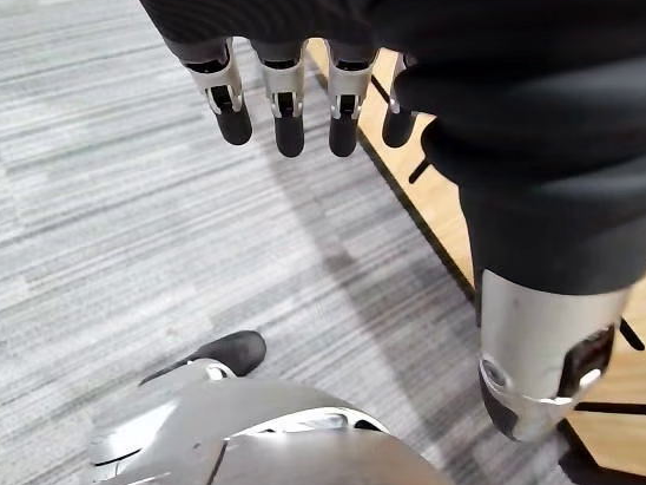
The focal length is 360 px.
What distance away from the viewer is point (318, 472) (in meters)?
0.154

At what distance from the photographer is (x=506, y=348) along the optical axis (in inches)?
3.60

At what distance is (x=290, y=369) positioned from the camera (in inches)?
23.57

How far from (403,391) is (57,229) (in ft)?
2.135

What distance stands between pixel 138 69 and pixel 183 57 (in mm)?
795

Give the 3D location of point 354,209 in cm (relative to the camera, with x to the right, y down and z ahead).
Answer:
(6.5, -6.9, 73.7)

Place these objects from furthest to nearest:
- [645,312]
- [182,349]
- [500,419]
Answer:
1. [182,349]
2. [645,312]
3. [500,419]

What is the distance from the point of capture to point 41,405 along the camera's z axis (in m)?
0.513

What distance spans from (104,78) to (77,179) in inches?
9.35

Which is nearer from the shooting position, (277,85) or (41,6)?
(277,85)

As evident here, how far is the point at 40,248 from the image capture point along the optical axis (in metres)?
0.585

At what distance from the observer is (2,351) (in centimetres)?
52.5

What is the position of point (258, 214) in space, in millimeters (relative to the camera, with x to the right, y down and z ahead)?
(-124, -55, 686)

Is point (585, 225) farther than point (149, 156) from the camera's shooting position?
No

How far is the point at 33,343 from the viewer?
1.761 ft

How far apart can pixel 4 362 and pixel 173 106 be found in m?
0.525

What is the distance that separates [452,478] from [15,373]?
2.267 feet

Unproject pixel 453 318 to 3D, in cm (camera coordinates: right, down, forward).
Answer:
(25.3, 14.6, 69.3)

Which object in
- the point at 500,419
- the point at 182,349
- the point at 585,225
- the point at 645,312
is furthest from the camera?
the point at 182,349

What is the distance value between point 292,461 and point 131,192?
2.029ft

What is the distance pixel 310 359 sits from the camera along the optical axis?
61.1 centimetres

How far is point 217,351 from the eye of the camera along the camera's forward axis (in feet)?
1.837

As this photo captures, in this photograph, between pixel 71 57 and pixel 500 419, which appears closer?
pixel 500 419
